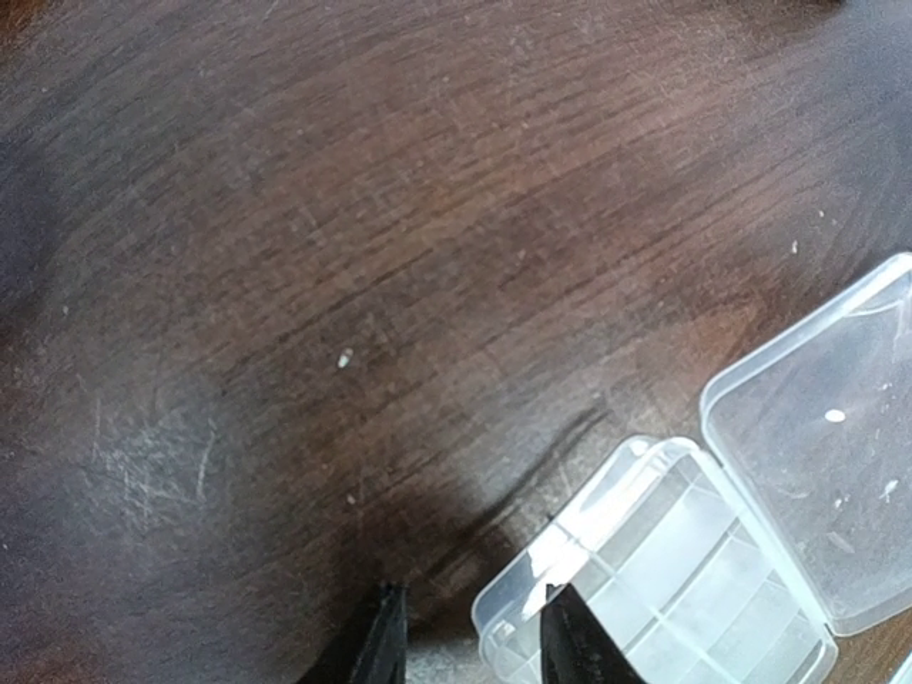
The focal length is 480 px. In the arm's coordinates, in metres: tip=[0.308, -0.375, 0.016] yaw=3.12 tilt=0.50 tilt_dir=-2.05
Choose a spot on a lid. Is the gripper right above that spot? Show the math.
Lid: at (805, 421)
Where the gripper would land: (467, 592)
Error right in the picture ≈ 0.105 m
Error up in the picture ≈ 0.033 m
Picture right, in the arm's axes = (cos(yaw), sin(yaw)) = (cos(3.12), sin(3.12)) = (-1.000, 0.022)
Picture up, in the arm's axes = (-sin(yaw), cos(yaw)) = (-0.022, -1.000)
Move = error right × picture right + error up × picture up = 0.105 × (-1.000, 0.022) + 0.033 × (-0.022, -1.000) = (-0.106, -0.031) m
Goal = tip + move = (0.308, -0.375) + (-0.106, -0.031) = (0.202, -0.406) m
Length of the move = √((-0.106)² + (-0.031)²) = 0.110 m
Lined up (within 0.02 m)? 0.110 ≥ 0.02, so no
